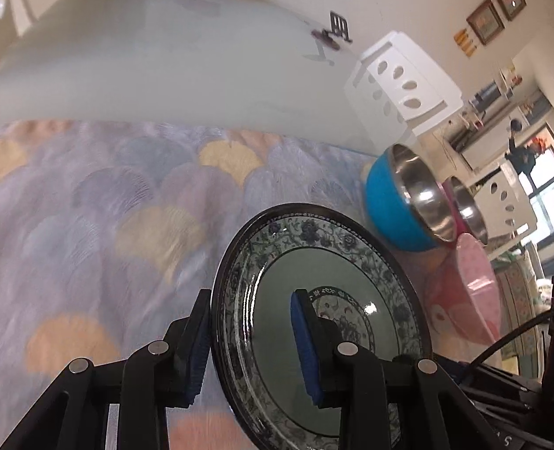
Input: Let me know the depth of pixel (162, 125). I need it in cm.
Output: 20.2
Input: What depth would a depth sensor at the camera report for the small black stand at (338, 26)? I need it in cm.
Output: 58.2
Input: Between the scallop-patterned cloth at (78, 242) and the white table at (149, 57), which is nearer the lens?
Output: scallop-patterned cloth
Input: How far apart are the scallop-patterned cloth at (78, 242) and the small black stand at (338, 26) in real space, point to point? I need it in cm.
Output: 77.4
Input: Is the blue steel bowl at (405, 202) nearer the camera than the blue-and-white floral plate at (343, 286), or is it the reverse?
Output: blue-and-white floral plate
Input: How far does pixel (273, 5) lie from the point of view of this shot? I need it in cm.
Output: 61.7
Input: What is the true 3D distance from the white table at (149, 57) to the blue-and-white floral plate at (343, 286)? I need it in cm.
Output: 31.2
